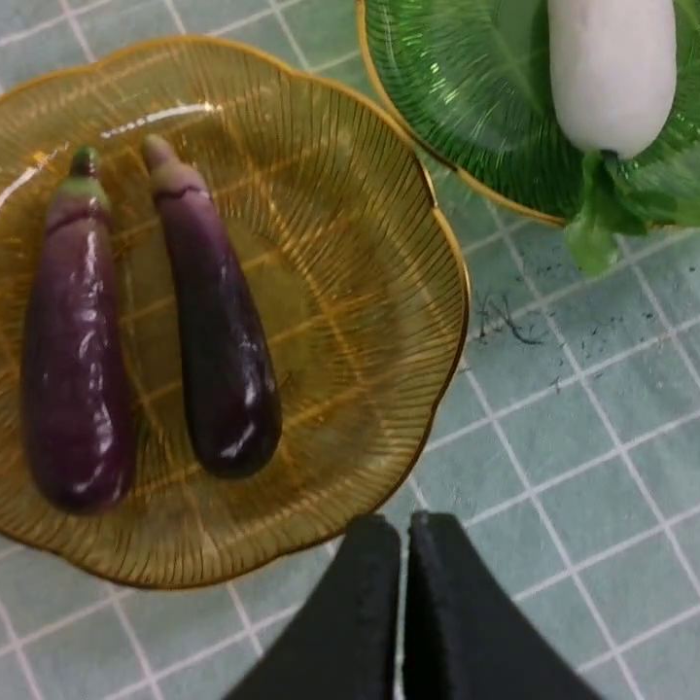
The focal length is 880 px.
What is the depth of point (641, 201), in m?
0.40
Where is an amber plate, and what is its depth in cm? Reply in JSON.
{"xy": [303, 157], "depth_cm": 42.9}
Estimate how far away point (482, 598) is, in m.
0.09
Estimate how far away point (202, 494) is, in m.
0.40
